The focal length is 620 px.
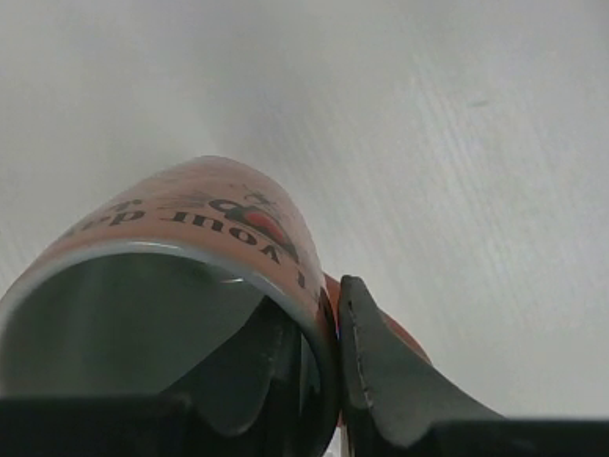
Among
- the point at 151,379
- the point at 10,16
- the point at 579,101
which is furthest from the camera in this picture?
the point at 579,101

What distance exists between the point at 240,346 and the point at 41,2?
200 millimetres

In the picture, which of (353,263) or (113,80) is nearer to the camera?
(113,80)

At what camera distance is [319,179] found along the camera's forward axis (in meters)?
0.26

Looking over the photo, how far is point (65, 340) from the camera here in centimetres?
14.0

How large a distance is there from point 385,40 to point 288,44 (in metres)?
0.04

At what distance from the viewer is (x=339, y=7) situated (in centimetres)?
25.1

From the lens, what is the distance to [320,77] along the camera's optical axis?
0.835 ft

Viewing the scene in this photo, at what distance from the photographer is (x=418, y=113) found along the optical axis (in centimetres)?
26.1

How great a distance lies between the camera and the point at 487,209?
0.27 metres

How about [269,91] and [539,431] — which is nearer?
[539,431]

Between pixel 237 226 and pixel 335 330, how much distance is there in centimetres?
2.8

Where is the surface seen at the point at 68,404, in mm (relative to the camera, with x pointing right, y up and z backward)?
(-13, -10, -34)

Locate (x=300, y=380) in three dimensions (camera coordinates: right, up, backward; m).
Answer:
(-0.001, -0.030, -0.123)

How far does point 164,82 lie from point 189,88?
10mm

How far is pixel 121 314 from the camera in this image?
167 millimetres

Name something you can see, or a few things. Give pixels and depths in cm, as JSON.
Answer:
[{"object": "orange cup", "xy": [198, 214], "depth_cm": 12.0}]

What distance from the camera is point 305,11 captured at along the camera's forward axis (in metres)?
0.25
